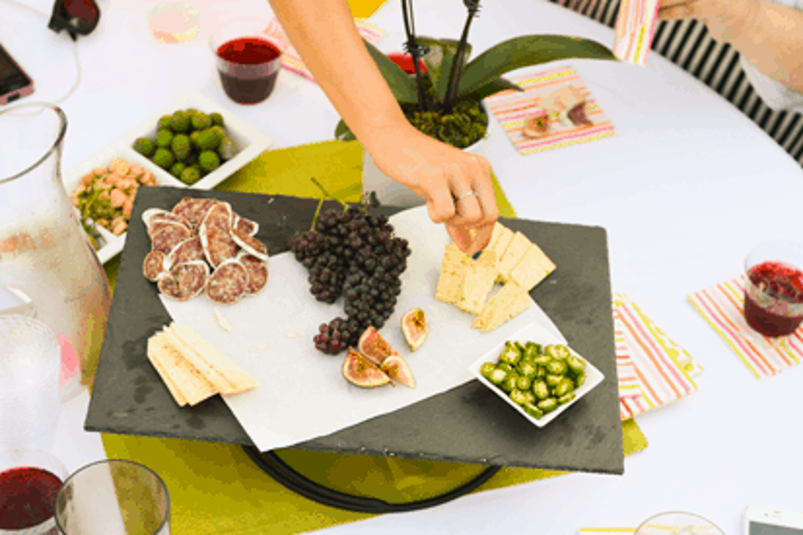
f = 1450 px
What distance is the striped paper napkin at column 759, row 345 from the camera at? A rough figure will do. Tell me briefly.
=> Close to 145 centimetres.
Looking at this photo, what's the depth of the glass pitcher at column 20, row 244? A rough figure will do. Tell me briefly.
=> Somewhere near 121 centimetres.
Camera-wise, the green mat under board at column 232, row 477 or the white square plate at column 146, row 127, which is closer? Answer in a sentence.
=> The green mat under board is the nearer one.
